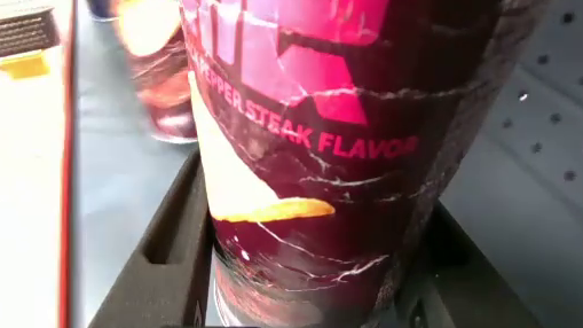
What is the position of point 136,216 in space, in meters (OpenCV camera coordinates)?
(-0.101, 0.034, 0.238)

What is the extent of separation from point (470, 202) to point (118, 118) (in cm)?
27.3

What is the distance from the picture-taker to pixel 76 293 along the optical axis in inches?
8.03

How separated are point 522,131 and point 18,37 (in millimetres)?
706

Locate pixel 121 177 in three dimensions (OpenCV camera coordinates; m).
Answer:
(-0.122, 0.009, 0.260)

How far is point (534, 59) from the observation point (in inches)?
9.17

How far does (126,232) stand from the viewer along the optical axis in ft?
0.76

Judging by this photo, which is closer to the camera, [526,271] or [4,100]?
[526,271]

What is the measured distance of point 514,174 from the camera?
263 mm

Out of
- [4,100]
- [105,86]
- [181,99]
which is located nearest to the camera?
[181,99]

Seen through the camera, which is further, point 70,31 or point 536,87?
point 70,31

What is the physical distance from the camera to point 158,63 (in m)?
0.20

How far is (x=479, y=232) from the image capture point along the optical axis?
0.782ft

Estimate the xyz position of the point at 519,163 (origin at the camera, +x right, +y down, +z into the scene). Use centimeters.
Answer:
(15.6, 0.0, 26.6)

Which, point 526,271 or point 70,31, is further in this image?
point 70,31

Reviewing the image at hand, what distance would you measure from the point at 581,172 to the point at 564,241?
0.04 metres

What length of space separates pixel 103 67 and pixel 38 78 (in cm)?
38.0

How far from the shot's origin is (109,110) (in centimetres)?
30.9

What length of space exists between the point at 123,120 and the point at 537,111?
11.75 inches

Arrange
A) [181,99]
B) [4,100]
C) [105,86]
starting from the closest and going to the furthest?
1. [181,99]
2. [105,86]
3. [4,100]

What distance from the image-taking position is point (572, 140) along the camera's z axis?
22.8 cm

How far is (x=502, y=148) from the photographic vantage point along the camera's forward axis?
276 mm

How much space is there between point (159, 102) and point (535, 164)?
0.24 m
